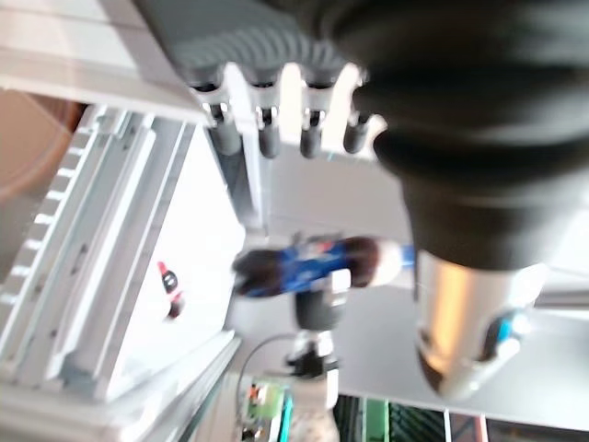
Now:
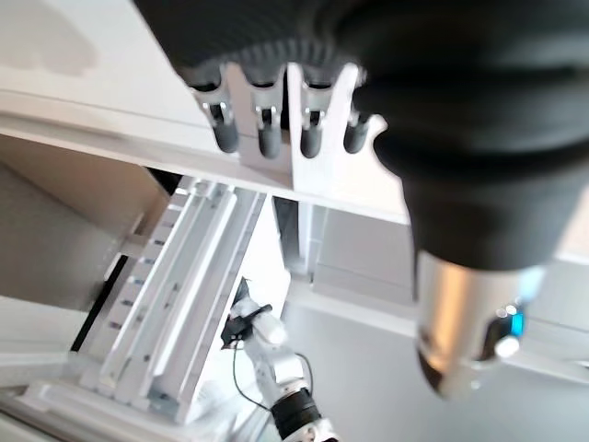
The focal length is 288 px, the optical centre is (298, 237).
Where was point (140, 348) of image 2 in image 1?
[42, 323]
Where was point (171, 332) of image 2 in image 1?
[80, 302]
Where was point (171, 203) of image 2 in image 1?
[72, 145]
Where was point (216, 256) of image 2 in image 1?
[133, 208]
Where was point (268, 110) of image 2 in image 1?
on the gripper
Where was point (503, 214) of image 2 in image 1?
on the gripper
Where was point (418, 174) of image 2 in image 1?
on the gripper
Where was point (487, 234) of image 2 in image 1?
on the gripper
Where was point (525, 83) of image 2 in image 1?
on the gripper
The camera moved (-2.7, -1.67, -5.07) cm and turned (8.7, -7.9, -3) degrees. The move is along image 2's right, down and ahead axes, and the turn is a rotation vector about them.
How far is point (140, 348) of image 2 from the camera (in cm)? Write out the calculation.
Same point in image 1: (42, 323)
Lens distortion: small
Without the rotation = (42, 323) rotated by (-8.7, 7.9, 3) degrees = (90, 349)
Parallax in x = 90 - 140 = -50 px
Pixels from centre = 90 - 298 = -208 px
Depth = (focal length * move right - pixels from centre * move ahead) / parallax = (288 * (-2.7) - (-208) * (-5.07)) / (-50) = (-777.6 - 1054.56) / (-50) = -1832.16 / (-50) = 36.6 cm
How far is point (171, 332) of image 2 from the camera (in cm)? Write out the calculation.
Same point in image 1: (80, 302)
Lens distortion: small
Without the rotation = (80, 302) rotated by (-8.7, 7.9, 3) degrees = (126, 332)
Parallax in x = 126 - 171 = -45 px
Pixels from centre = 126 - 298 = -172 px
Depth = (focal length * move right - pixels from centre * move ahead) / parallax = (288 * (-2.7) - (-172) * (-5.07)) / (-45) = (-777.6 - 872.04) / (-45) = -1649.64 / (-45) = 36.7 cm
